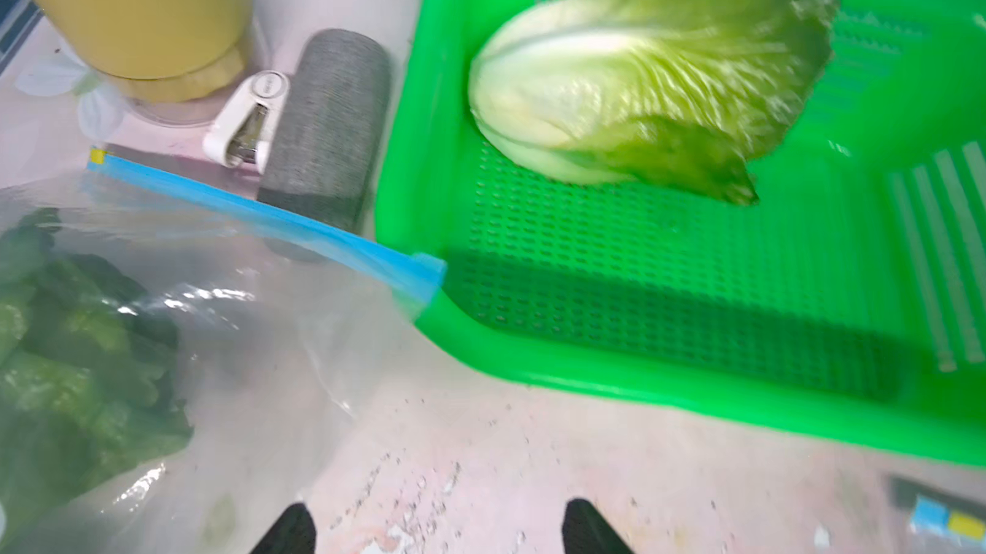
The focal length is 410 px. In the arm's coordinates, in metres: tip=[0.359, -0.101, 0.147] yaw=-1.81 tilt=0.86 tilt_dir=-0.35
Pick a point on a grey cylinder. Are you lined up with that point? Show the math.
Grey cylinder: at (327, 113)
Where the gripper would land if it went straight down: (406, 474)
Offset right in the picture: about -0.054 m
Offset up in the picture: about 0.192 m
Picture right, in the arm's axes = (cos(yaw), sin(yaw)) = (cos(-1.81), sin(-1.81)) = (-0.237, -0.972)
Picture up, in the arm's axes = (-sin(yaw), cos(yaw)) = (0.972, -0.237)
Move = offset right * picture right + offset up * picture up = -0.054 * (-0.237, -0.972) + 0.192 * (0.972, -0.237) = (0.199, 0.007) m
New position = tip + move = (0.359, -0.101) + (0.199, 0.007) = (0.558, -0.094) m
Distance to move = sqrt(0.199^2 + 0.007^2) = 0.199 m
Lined up (within 0.02 m)? 0.199 >= 0.02, so no
